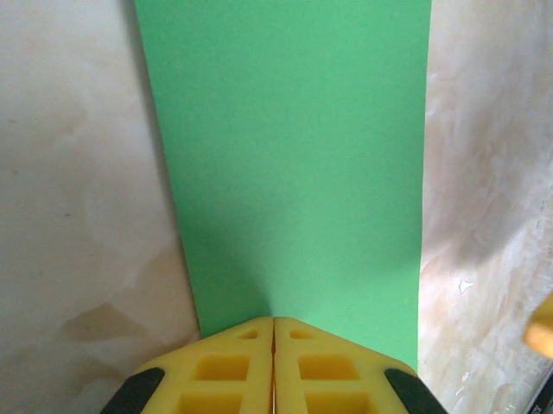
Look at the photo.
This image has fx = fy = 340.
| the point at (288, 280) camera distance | 9.4 centimetres |
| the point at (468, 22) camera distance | 12.9 centimetres |
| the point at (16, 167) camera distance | 5.3 centimetres |
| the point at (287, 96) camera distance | 8.2 centimetres |
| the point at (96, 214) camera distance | 6.1 centimetres |
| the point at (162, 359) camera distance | 6.8 centimetres |
